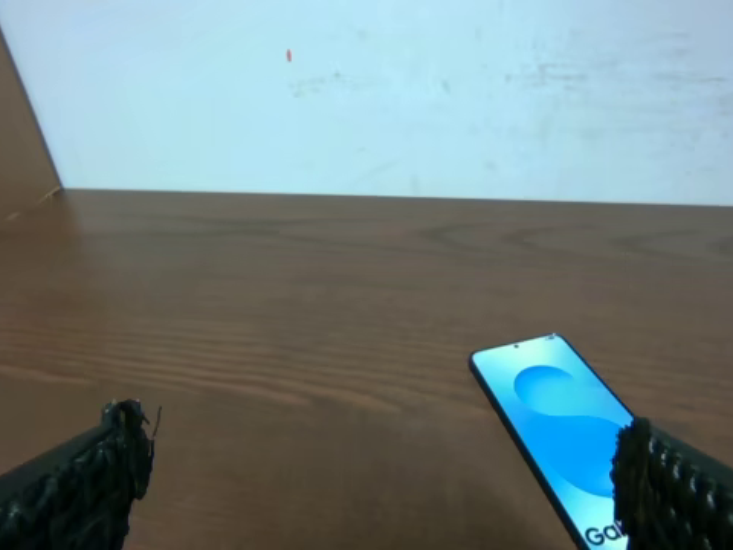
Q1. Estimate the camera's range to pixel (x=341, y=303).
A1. 0.429 meters.

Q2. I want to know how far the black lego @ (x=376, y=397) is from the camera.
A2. I can't tell, because I don't see any black lego.

